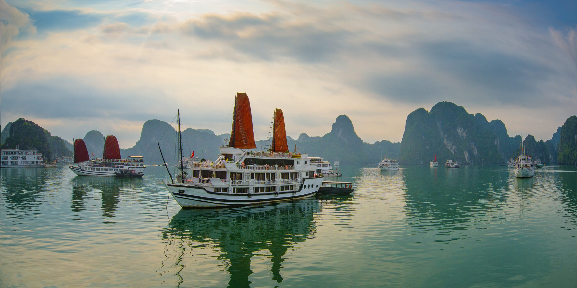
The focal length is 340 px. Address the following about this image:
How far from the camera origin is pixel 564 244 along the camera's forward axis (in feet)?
81.5

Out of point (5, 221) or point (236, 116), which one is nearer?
point (5, 221)

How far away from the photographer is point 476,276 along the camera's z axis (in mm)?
18781

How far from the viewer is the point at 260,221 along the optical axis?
107ft

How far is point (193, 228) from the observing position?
29.4 metres

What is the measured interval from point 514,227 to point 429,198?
2186cm

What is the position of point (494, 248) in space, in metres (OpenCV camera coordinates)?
(14.38, 7.29, 24.09)

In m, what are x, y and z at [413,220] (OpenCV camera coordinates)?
(12.37, 7.54, 34.03)

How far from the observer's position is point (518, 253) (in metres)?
22.8

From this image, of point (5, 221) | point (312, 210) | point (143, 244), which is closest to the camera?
point (143, 244)

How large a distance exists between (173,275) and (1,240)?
15.5 meters

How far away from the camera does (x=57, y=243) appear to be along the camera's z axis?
24297 mm

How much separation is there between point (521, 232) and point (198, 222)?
27846 millimetres

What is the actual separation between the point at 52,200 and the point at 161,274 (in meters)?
35.6

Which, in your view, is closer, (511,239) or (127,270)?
(127,270)

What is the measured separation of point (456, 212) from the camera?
39094 millimetres

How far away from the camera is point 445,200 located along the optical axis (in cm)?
4978

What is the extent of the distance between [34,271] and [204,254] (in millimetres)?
9097

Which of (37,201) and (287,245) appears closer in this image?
(287,245)

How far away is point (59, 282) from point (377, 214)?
29098 mm

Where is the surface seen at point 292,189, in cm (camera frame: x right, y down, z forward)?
(61, 630, 4759)

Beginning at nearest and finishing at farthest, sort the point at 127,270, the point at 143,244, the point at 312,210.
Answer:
the point at 127,270
the point at 143,244
the point at 312,210

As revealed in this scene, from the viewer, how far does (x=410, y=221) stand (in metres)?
33.6
